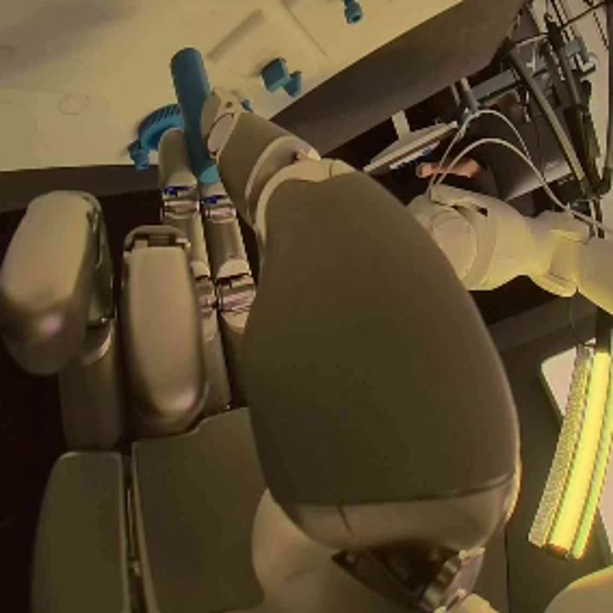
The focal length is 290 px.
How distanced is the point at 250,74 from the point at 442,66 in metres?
0.378

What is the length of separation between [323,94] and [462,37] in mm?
222

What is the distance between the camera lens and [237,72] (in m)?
0.205

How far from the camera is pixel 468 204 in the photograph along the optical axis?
0.322 meters

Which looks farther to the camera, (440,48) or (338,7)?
(440,48)

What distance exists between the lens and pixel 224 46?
172mm

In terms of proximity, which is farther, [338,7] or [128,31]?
[338,7]

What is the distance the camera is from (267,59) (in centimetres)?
20.6

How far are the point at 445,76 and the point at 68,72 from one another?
1.960ft

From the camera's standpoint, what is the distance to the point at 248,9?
0.149 m

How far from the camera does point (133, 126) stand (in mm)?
215

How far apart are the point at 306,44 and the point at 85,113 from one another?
0.190 meters

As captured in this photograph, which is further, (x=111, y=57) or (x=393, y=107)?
(x=393, y=107)

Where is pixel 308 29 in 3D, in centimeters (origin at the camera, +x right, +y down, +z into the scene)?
(0.5, -17.4, 18.9)

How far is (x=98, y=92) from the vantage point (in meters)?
0.150

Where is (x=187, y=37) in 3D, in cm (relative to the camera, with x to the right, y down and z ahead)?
(-7.9, -14.0, 15.0)

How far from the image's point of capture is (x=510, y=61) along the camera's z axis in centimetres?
45.3
